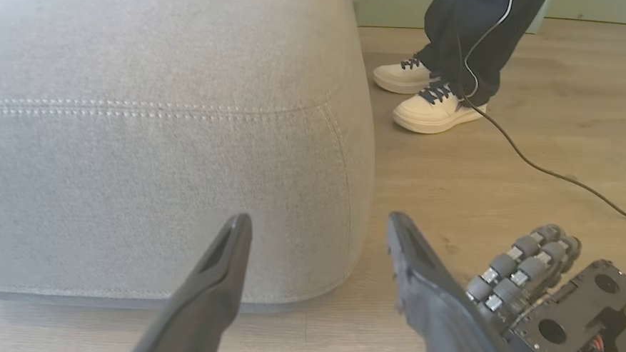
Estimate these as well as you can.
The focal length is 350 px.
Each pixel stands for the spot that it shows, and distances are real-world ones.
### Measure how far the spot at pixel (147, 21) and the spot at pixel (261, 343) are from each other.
~42 centimetres.

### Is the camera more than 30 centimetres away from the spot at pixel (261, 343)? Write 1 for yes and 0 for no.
1

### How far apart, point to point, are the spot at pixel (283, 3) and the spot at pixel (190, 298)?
~40 centimetres.

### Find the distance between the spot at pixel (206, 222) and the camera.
~32 centimetres.

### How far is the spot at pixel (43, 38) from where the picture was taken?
~34 centimetres.

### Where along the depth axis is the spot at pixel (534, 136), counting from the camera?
~91 centimetres.

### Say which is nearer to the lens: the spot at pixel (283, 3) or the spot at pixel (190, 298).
The spot at pixel (190, 298).

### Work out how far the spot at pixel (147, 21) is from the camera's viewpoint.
~35 centimetres.

